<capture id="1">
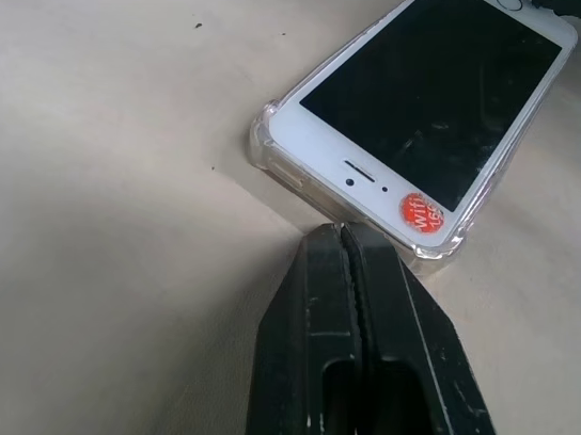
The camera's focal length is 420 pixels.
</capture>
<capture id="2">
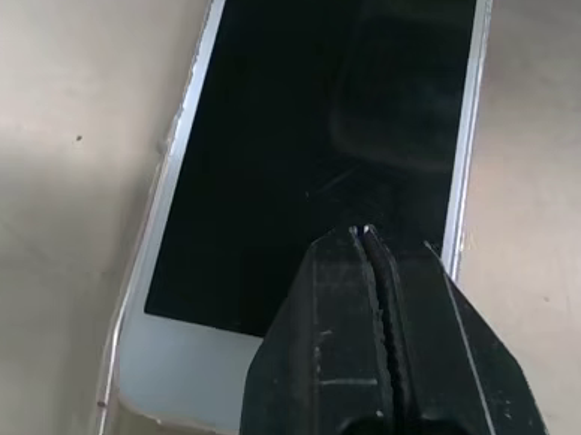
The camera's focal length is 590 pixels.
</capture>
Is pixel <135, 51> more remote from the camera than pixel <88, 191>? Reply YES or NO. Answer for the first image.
YES
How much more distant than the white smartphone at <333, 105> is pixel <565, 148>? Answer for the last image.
0.021 m
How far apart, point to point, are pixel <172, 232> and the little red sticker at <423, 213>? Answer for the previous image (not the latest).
0.061 m
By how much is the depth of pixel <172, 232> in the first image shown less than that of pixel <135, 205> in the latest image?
0.022 m
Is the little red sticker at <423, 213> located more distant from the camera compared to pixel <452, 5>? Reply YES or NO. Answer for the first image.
NO
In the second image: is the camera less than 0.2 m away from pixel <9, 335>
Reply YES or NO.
YES
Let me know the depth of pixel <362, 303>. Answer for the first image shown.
0.065 m
